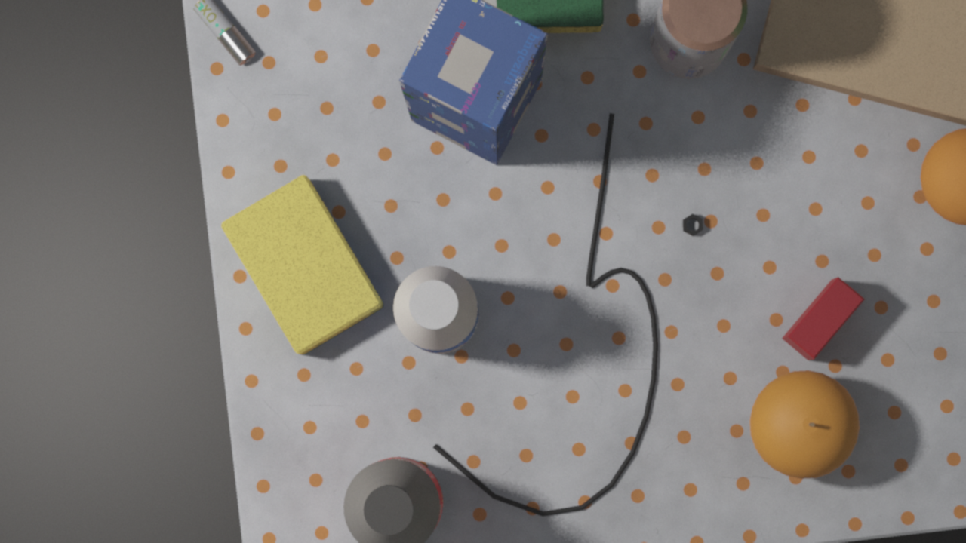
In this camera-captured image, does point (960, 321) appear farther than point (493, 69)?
Yes

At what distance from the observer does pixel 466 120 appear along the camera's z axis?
57.79 inches

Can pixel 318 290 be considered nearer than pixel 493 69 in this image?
No

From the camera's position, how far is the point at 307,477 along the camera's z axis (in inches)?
64.29

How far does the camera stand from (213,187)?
5.396 feet

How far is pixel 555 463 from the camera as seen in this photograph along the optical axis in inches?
64.26

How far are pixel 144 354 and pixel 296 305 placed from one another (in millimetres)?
890

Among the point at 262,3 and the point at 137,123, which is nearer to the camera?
the point at 262,3

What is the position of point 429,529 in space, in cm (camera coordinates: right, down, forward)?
(-3.4, 16.0, 152.5)

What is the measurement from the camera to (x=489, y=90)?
1.45 m

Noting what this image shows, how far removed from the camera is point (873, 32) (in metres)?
1.62

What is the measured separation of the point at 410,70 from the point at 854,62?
33.9cm

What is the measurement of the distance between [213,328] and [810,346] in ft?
3.27

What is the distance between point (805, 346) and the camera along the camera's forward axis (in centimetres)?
159.9

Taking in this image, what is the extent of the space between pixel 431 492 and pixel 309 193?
22.3cm

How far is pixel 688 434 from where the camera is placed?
1.63 m

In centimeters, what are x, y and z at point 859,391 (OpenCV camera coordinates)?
(25.0, 8.0, 163.4)
